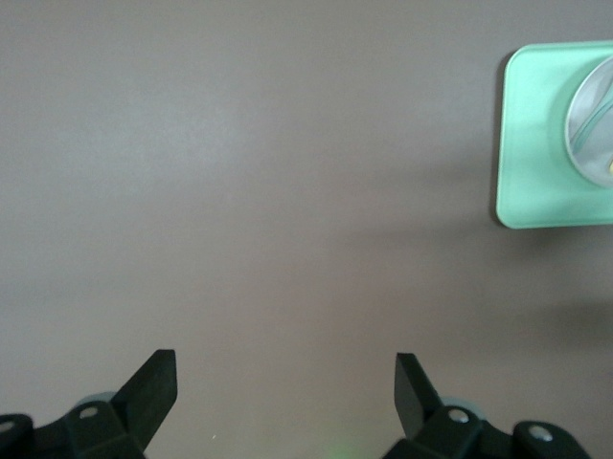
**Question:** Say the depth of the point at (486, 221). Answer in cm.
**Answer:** 58.5cm from the camera.

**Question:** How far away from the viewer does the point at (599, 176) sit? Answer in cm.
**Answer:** I'd say 55.7cm.

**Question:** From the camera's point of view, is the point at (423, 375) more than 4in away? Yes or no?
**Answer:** yes

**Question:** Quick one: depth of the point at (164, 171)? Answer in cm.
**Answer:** Its depth is about 55.8cm.

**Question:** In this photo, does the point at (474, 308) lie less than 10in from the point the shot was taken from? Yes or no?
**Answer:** no

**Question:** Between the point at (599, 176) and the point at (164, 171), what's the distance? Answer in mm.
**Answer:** 657mm or so.

